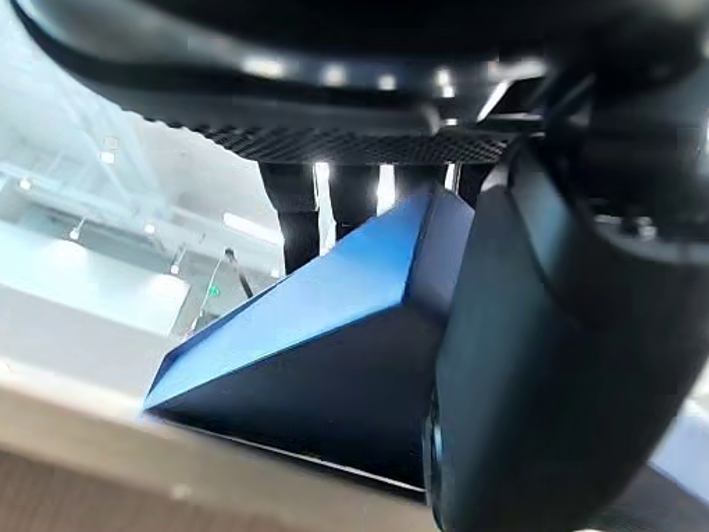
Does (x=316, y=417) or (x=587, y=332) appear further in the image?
(x=316, y=417)

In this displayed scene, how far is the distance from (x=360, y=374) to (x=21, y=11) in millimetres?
74

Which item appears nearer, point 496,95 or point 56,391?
point 496,95

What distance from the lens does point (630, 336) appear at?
4.2cm

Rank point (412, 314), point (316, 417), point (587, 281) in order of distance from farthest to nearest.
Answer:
point (316, 417) → point (412, 314) → point (587, 281)

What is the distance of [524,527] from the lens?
0.062 m

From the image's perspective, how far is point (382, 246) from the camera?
0.251 feet

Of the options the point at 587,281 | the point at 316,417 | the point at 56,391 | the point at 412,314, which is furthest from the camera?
the point at 56,391

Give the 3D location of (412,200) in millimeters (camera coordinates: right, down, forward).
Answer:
(11, -12, 77)

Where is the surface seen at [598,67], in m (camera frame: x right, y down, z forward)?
(0.027, -0.022, 0.045)

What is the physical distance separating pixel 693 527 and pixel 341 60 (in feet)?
0.451

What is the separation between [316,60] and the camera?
4.9cm

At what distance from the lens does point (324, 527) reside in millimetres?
154

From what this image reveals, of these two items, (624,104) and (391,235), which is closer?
(624,104)

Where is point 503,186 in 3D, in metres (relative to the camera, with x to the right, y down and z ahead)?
(0.019, -0.010, 0.053)

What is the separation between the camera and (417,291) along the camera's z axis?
63 millimetres

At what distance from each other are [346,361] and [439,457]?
2.6 centimetres

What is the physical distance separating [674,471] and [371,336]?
7.0 centimetres

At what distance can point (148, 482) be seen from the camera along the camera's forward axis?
0.506 feet

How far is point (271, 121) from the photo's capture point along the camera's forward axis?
6.1 centimetres

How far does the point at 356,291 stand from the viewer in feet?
0.251

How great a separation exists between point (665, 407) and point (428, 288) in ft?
0.108
